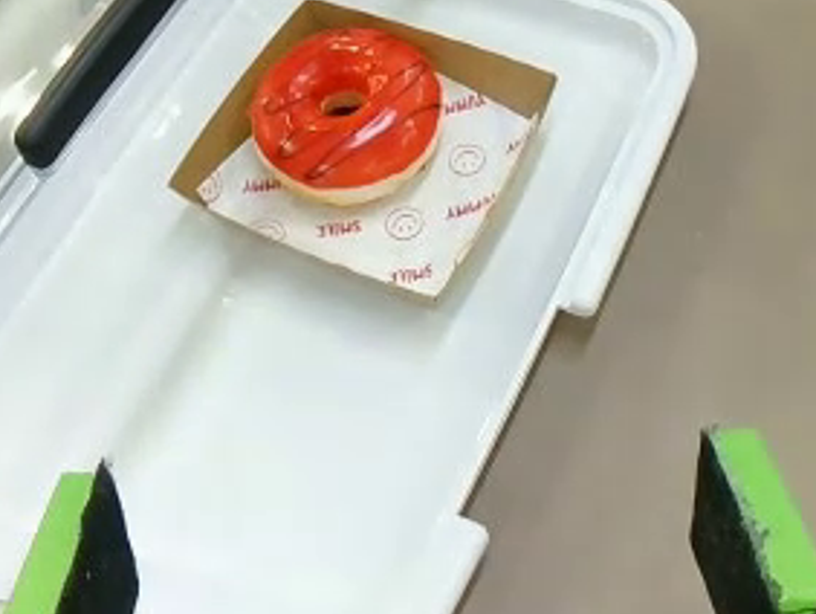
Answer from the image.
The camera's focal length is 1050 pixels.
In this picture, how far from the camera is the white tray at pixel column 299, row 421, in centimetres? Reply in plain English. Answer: The z-distance from the camera to the white tray at pixel column 299, row 421 is 43.9cm.
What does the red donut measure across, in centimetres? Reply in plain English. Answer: Side to side, the width of the red donut is about 9.1cm.
